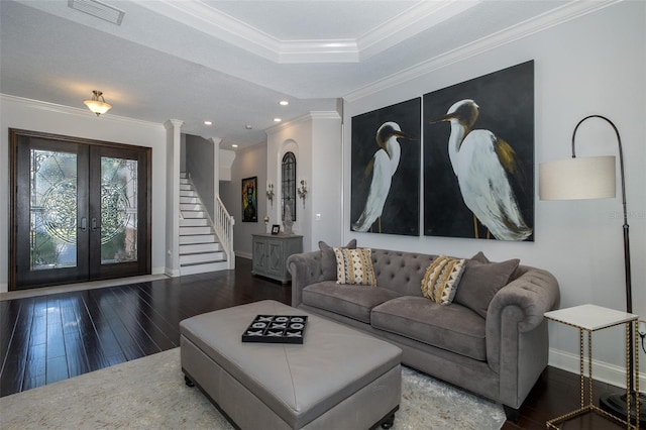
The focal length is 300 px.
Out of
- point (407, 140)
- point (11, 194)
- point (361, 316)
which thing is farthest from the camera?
point (11, 194)

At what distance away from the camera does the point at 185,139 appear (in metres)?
9.79

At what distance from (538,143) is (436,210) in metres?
1.11

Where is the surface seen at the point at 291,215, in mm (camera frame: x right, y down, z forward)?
(-661, 10, 6312)

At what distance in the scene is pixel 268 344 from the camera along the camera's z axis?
5.99ft

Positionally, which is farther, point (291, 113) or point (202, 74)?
point (291, 113)

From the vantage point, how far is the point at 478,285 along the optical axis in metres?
2.49

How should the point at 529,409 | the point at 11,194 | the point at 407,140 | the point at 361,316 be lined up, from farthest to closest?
1. the point at 11,194
2. the point at 407,140
3. the point at 361,316
4. the point at 529,409

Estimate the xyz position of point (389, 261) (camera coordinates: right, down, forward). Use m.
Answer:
(0.76, 0.54, 3.51)

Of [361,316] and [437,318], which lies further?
[361,316]

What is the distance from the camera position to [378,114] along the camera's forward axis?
4043 mm

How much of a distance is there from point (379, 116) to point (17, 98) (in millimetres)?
5746

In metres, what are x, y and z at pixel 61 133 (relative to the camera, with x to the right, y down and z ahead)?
(-4.59, -1.42, 5.32)

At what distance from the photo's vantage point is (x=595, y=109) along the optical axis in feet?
8.07

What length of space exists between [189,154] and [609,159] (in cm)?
966

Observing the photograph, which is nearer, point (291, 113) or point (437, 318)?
point (437, 318)

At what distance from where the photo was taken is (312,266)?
11.7ft

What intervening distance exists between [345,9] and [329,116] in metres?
2.84

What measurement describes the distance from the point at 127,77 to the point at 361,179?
135 inches

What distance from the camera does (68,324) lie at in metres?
3.48

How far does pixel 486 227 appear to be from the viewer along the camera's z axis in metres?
3.02

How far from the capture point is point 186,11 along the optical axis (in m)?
2.79

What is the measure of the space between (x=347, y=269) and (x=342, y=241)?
1.14 metres
